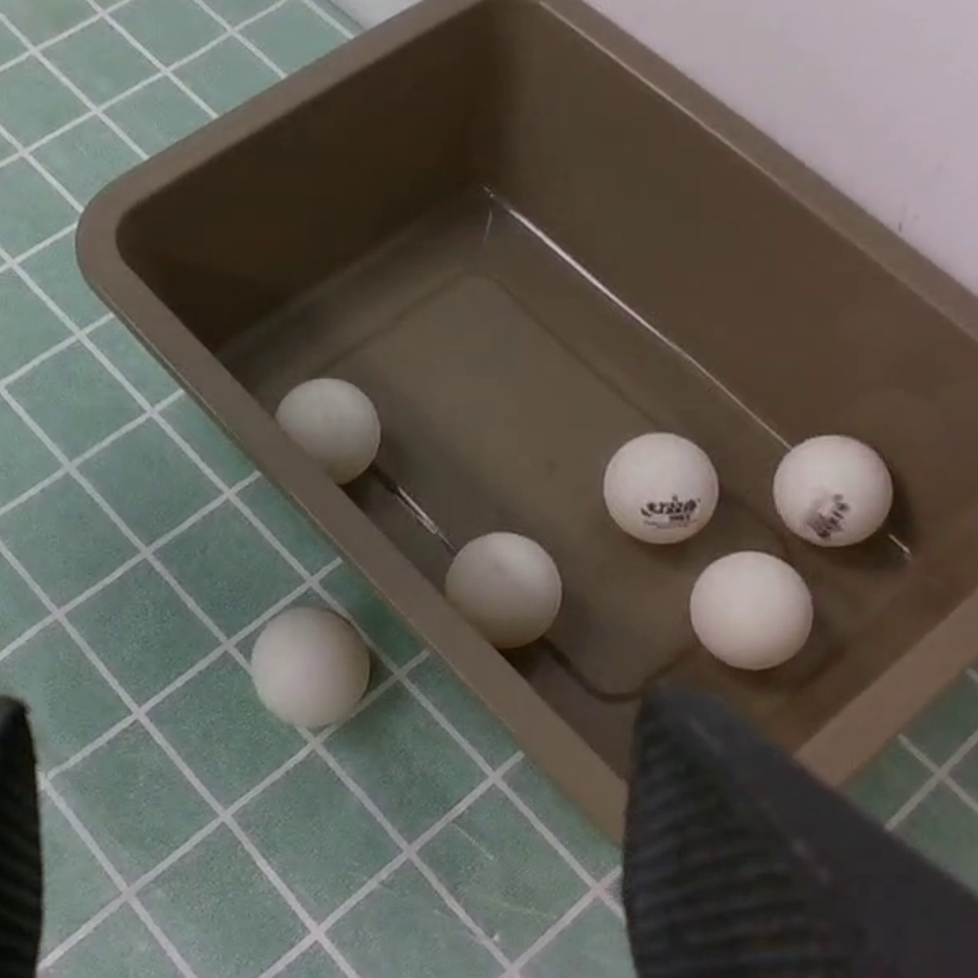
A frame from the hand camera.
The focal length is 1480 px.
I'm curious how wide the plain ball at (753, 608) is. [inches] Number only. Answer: 1.6
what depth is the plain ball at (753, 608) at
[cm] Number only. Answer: 49.8
